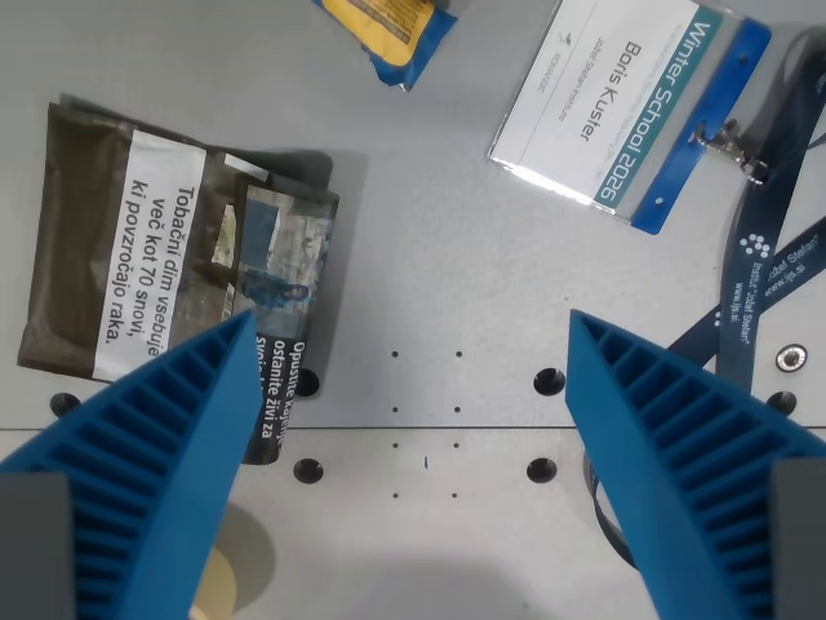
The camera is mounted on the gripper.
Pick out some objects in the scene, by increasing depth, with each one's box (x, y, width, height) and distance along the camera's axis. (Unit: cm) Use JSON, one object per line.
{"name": "yellow blue packet", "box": [312, 0, 145, 90], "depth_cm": 34.0}
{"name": "dark blue lanyard", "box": [670, 52, 156, 339], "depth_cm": 41.4}

